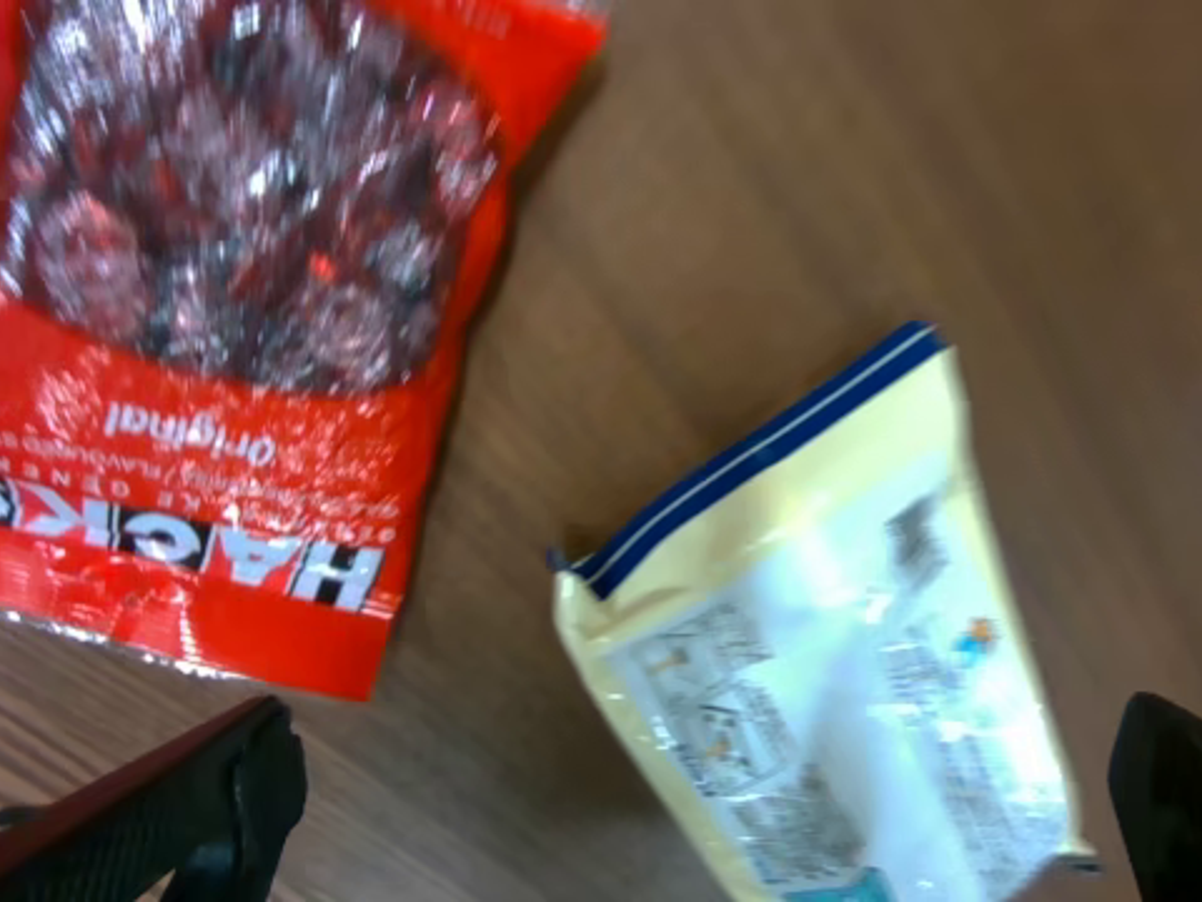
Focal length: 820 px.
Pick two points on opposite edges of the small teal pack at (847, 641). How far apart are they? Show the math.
Physical span ≈ 12.4 cm
Edge pixels: (601, 710), (1009, 597)
Apparent span = √((1009 − 601)² + (710 − 597)²) = 423 px
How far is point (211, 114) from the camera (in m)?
0.144
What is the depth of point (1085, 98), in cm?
23.7
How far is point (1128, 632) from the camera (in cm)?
30.7
